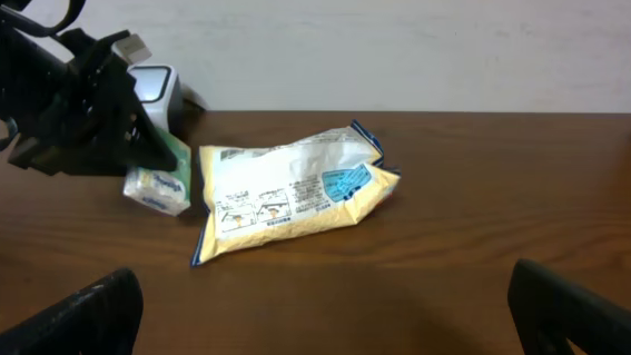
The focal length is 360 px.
(1) Could you figure out which of the surface at (166,180) and the surface at (628,187) is farther away?
Solution: My answer is the surface at (628,187).
(2) Could you figure out which of the surface at (140,307) and the surface at (218,253) is farther away?
Solution: My answer is the surface at (218,253).
(3) Could you figure out which of the surface at (5,89) and the surface at (232,266) is farther away?
Solution: My answer is the surface at (232,266).
